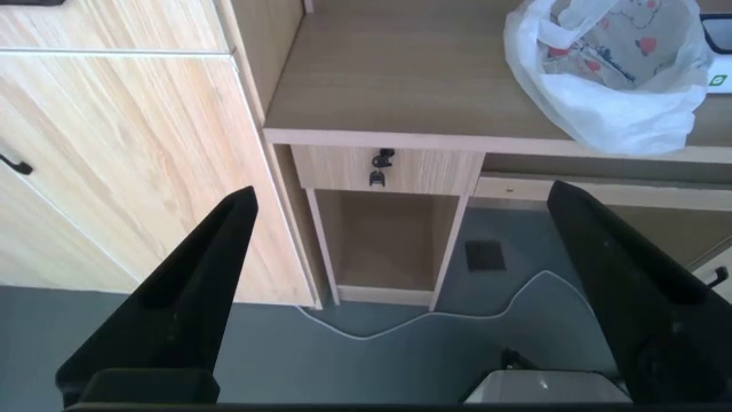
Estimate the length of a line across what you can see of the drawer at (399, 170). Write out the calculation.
Real span ≈ 29.4 cm
Opposite edges: (297, 166), (478, 174)
Apparent span = √((478 − 297)² + (174 − 166)²) = 181 px
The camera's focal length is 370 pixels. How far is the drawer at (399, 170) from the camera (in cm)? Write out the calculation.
Distance from the camera = focal length × real span / apparent span = 370 × 29.4 / 181 = 60.1 cm
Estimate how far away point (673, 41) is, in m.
0.567
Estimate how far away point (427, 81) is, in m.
0.593
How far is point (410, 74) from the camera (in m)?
0.604
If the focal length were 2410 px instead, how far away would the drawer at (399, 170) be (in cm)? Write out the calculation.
Distance from the camera = focal length × real span / apparent span = 2410 × 29.4 / 181 = 391.5 cm
